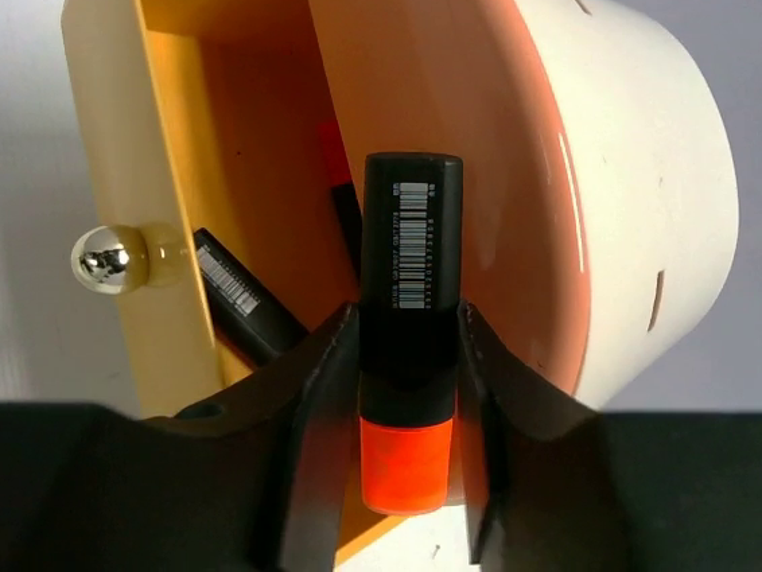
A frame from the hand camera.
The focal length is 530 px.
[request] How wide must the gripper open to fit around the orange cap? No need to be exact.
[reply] roughly 2 centimetres
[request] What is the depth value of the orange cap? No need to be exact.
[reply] 14 centimetres.
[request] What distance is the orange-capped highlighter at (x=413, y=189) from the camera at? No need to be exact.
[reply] About 13 centimetres from the camera.
